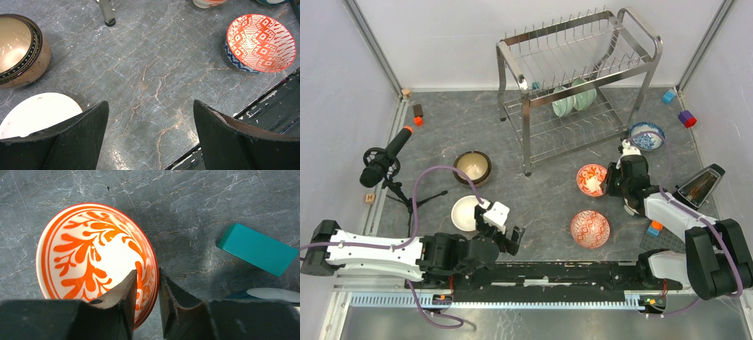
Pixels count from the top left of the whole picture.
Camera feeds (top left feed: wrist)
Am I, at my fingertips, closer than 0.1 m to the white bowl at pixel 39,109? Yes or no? No.
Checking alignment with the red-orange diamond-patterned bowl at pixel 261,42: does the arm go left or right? Right.
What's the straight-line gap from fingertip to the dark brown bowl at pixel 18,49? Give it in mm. My estimate: 262 mm.
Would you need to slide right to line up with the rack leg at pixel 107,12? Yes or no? No.
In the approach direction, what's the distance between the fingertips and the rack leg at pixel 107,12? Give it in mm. The rack leg at pixel 107,12: 224 mm.
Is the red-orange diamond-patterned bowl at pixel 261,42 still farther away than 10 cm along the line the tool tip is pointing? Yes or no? Yes.
